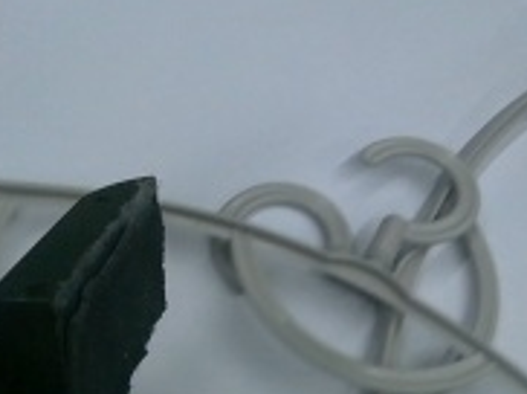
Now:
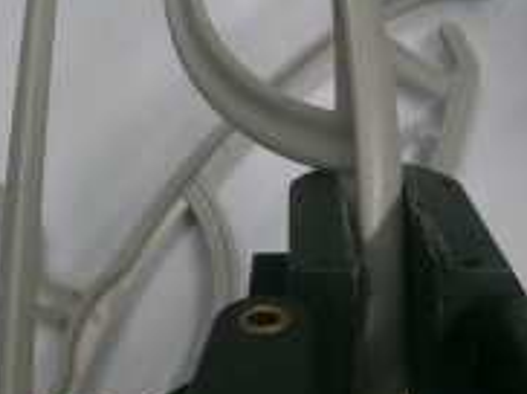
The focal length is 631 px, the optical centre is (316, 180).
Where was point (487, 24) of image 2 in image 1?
out of view
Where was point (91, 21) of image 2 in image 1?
[346, 63]
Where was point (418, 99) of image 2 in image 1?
out of view
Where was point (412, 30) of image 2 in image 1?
out of view
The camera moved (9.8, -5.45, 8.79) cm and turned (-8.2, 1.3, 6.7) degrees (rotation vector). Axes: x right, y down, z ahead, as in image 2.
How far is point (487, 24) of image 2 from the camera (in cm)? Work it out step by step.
In image 1: out of view, so can't triangulate
Depth by eye ≈ 30.7 cm
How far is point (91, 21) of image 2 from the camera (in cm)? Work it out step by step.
In image 1: (346, 63)
Lens distortion: small
Corrected for the turn = (346, 63) rotated by (8.2, -1.3, -6.7) degrees = (313, -35)
Disparity in x = 313 − 91 = 222 px
Pixels from centre = 313 − 316 = -3 px
Depth = (focal length × move right − pixels from centre × move ahead) ÷ disparity = (631 × 9.8 − (-3) × 8.79) ÷ 222 = (6183.8 − (-26.37)) ÷ 222 = 6210.17 ÷ 222 = 28.0 cm
